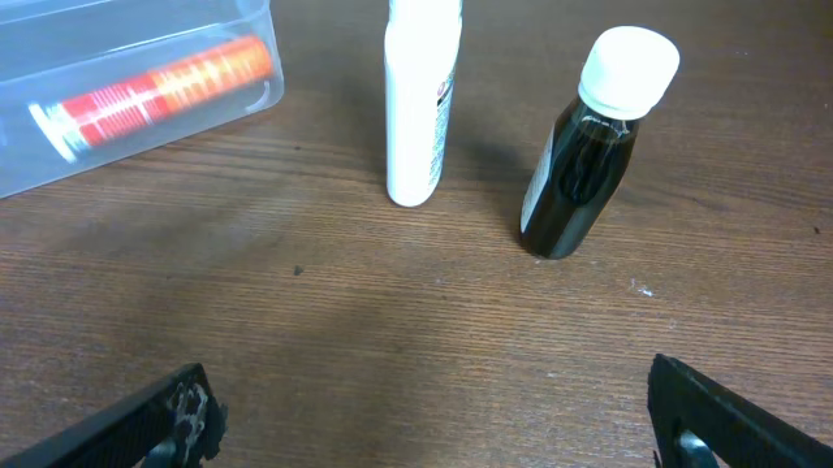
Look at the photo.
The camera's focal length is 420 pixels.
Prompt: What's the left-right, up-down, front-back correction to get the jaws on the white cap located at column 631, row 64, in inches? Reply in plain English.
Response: The arm brings its fingertips to the white cap located at column 631, row 64 by translating the gripper 3.0 inches right, 2.5 inches up and 3.5 inches forward.

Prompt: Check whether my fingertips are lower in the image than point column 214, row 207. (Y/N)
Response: Y.

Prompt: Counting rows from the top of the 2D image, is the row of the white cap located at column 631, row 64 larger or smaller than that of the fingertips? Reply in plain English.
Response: The row number is smaller for the white cap located at column 631, row 64.

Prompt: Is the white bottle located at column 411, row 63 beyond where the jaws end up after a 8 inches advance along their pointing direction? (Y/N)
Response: N

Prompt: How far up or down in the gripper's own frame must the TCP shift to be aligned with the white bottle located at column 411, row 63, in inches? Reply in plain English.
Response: For the arm to point straight at the white bottle located at column 411, row 63, its up/down shift in the gripper frame is 2.5 inches up.

